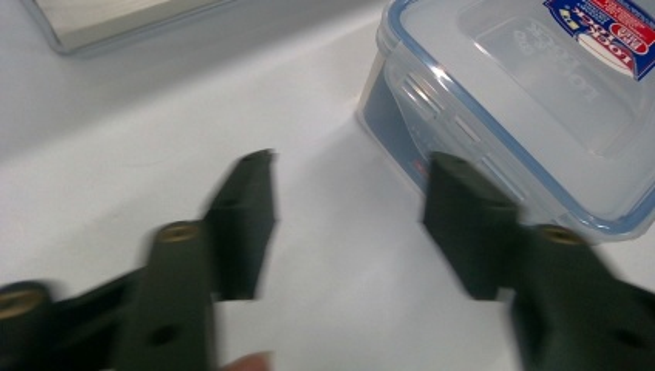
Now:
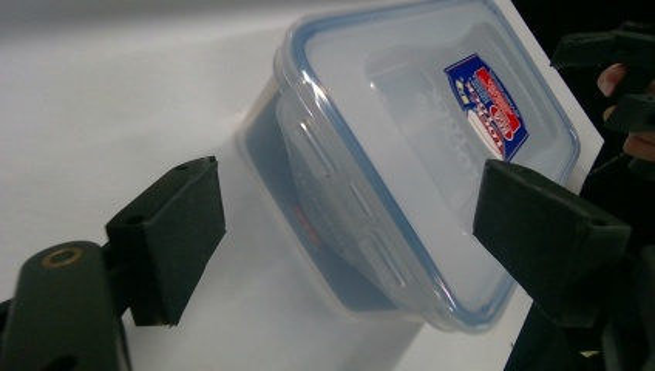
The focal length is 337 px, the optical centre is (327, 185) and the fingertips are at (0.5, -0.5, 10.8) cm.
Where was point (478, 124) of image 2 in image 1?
[593, 45]
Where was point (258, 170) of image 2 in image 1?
[378, 140]
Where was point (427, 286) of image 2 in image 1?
[551, 201]
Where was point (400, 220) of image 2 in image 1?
[511, 143]
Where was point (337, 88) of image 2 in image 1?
[434, 44]
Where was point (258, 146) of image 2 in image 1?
[376, 118]
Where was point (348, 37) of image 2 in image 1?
[436, 2]
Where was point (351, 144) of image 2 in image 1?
[451, 84]
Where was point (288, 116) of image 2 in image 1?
[394, 76]
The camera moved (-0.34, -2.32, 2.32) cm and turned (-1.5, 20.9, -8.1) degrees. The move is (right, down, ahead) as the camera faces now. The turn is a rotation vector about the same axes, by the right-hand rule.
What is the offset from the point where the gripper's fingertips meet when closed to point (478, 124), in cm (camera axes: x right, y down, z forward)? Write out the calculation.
Match in image 1: (593, 45)
Lens distortion: small
Corrected for the turn = (593, 45) rotated by (1.5, -20.9, 8.1) degrees = (448, 86)
Parallax in y = 86 − 124 = -38 px
Pixels from centre = 86 − 185 = -99 px
Depth = (focal length × move down − pixels from centre × move ahead) ÷ parallax = (337 × (-2.32) − (-99) × 2.32) ÷ (-38) = (-781.84 − (-229.68)) ÷ (-38) = -552.16 ÷ (-38) = 14.5 cm
Right of the camera = (x − centre x) × depth ÷ focal length = (478 − 327) × 14.5 ÷ 337 = 6.5 cm
Down from the camera = (y − centre y) × depth ÷ focal length = (124 − 185) × 14.5 ÷ 337 = -2.6 cm
From the fingertips = (right, down, depth) − fingertips = (6.5, -2.6, 14.5) − (0.5, -0.5, 10.8) = (6.0, -2.1, 3.7) cm
If I closed now, would that point be between the fingertips? no
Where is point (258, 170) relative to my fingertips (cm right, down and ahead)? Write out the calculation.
Match in image 1: (378, 140)
Lens distortion: small
Corrected for the turn = (378, 140) rotated by (1.5, -20.9, 8.1) degrees = (261, 129)
Parallax in y = 129 − 170 = -41 px
Pixels from centre = 129 − 185 = -56 px
Depth = (focal length × move down − pixels from centre × move ahead) ÷ parallax = (337 × (-2.32) − (-56) × 2.32) ÷ (-41) = (-781.84 − (-129.92)) ÷ (-41) = -651.92 ÷ (-41) = 15.9 cm
Right of the camera = (x − centre x) × depth ÷ focal length = (258 − 327) × 15.9 ÷ 337 = -3.3 cm
Down from the camera = (y − centre y) × depth ÷ focal length = (170 − 185) × 15.9 ÷ 337 = -0.7 cm
From the fingertips = (right, down, depth) − fingertips = (-3.3, -0.7, 15.9) − (0.5, -0.5, 10.8) = (-3.8, -0.2, 5.1) cm
If I closed now, would that point be between the fingertips? no
